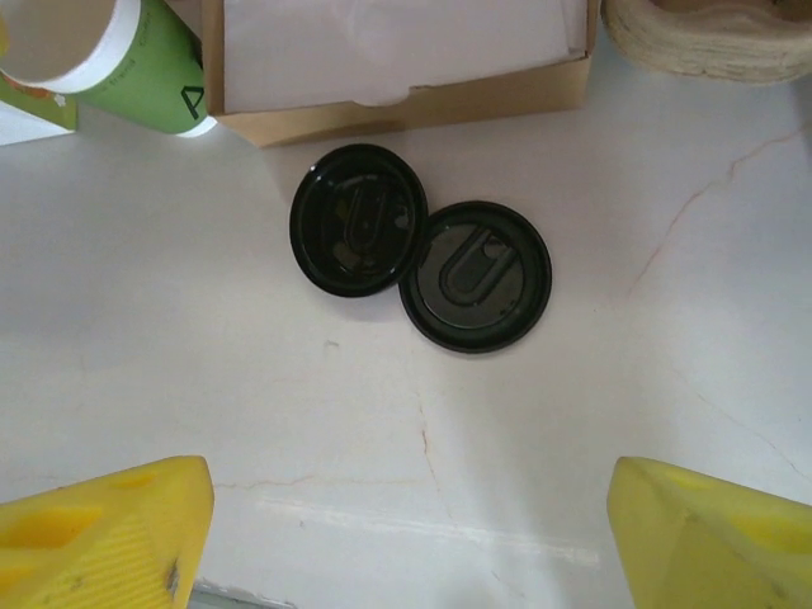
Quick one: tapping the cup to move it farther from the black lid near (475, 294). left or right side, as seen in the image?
right

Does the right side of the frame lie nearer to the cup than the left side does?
no

